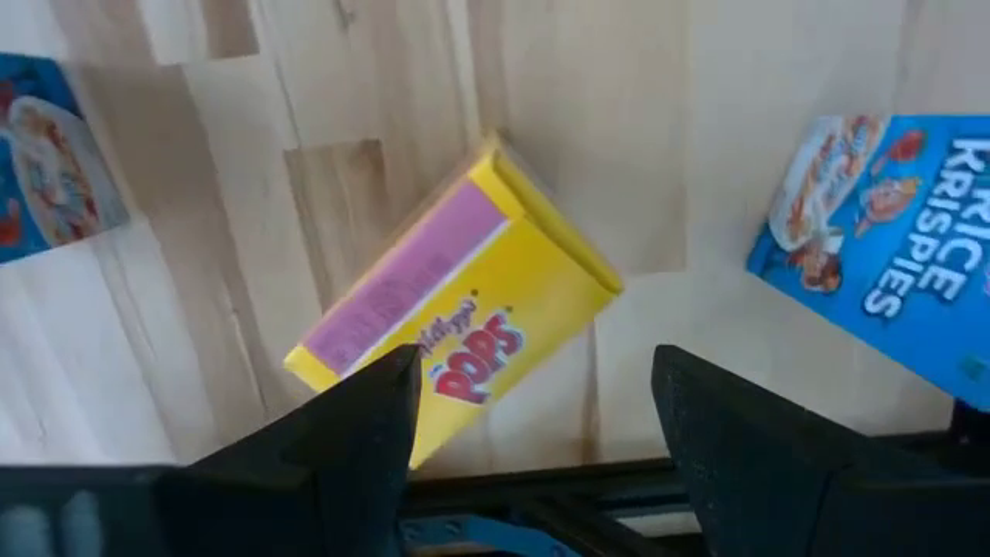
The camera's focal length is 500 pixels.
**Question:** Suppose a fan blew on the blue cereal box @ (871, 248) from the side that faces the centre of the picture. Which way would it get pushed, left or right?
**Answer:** Right

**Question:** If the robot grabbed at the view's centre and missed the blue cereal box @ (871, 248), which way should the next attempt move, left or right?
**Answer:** Right

